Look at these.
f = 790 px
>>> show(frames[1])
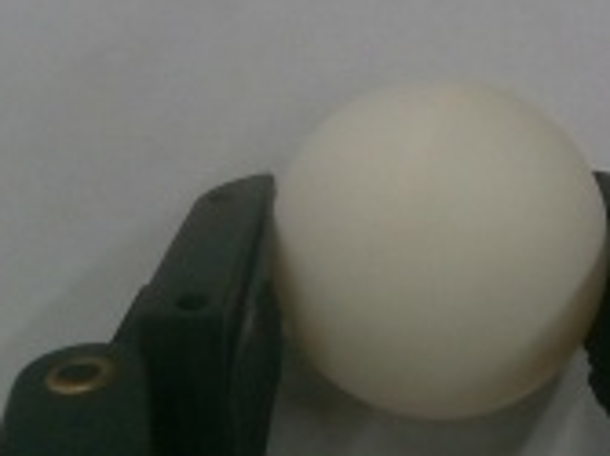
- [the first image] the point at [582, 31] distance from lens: 13.9 cm
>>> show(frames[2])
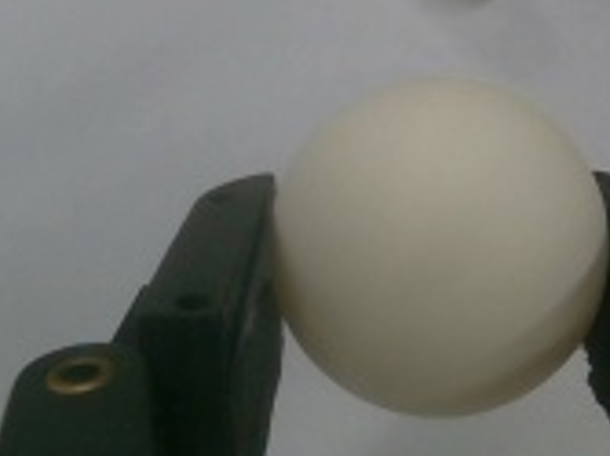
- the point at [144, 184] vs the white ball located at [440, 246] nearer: the white ball located at [440, 246]
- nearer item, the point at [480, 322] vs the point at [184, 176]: the point at [480, 322]
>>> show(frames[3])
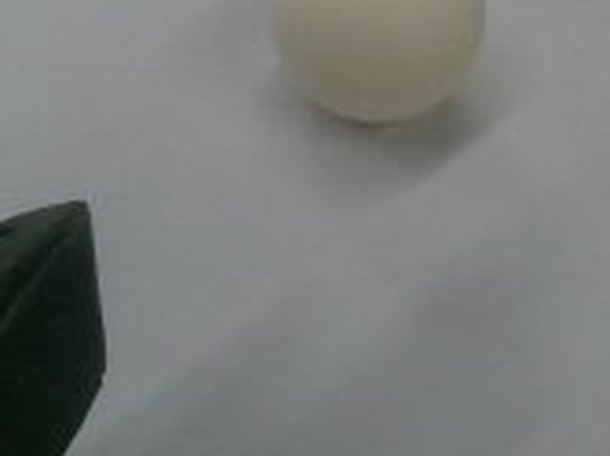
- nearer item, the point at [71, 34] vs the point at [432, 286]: the point at [432, 286]
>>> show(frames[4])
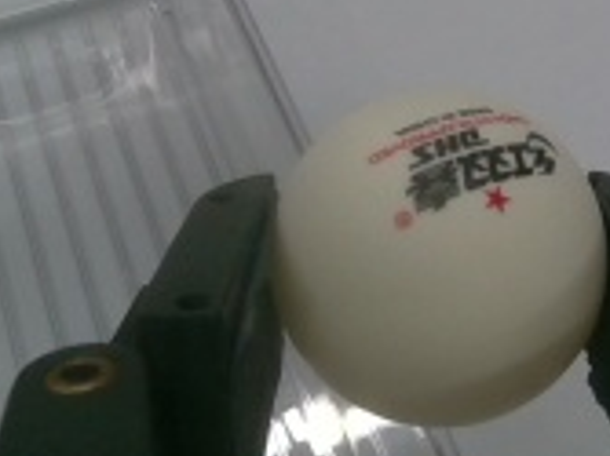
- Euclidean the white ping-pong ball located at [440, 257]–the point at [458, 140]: 1.1 cm
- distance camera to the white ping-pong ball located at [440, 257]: 6.6 cm
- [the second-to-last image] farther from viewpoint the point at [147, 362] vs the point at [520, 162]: the point at [520, 162]
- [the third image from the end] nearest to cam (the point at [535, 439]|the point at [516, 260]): the point at [516, 260]
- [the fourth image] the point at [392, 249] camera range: 6.7 cm
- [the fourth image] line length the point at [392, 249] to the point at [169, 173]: 16.0 cm
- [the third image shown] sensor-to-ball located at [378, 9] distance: 12.8 cm
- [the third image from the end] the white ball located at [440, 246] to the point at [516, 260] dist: 0.7 cm
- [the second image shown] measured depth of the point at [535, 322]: 7.1 cm
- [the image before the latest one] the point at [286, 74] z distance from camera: 16.0 cm
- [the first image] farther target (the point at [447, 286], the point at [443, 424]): the point at [443, 424]
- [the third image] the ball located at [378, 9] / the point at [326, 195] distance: 3.5 cm
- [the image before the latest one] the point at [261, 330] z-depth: 13.0 cm
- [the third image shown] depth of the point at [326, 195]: 14.5 cm
